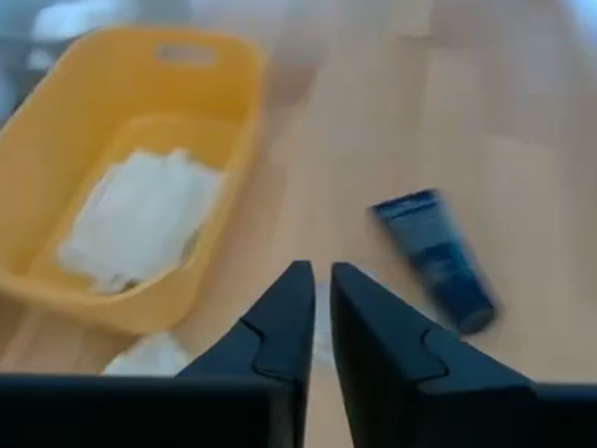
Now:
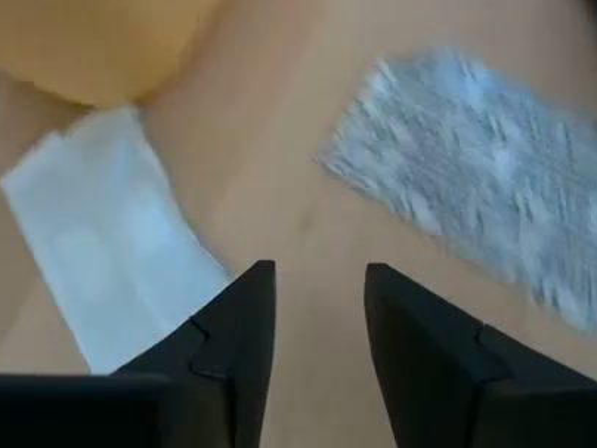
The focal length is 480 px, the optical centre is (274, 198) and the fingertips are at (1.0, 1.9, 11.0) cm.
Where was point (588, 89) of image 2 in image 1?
[399, 283]
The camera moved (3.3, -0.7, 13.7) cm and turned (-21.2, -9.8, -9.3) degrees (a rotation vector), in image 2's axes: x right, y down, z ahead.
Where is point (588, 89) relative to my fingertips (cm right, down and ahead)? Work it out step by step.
Match in image 1: (399, 283)
Lens distortion: small
With the camera's turn undone = (399, 283) rotated by (21.2, 9.8, 9.3) degrees = (490, 131)
Disparity in x = 490 - 588 = -98 px
Pixels from centre = 490 - 274 = 216 px
Depth = (focal length * move right - pixels from centre * move ahead) / disparity = (480 * 3.3 - 216 * 13.7) / (-98) = (1584 - 2959.2) / (-98) = -1375.2 / (-98) = 14.0 cm
Right of the camera ≈ 9.3 cm
Down from the camera ≈ -3.2 cm
Offset = (right, down, depth) - fingertips = (9.3, -3.2, 14.0) - (1.0, 1.9, 11.0) = (8.3, -5.1, 3.0) cm
Between the fingers? no
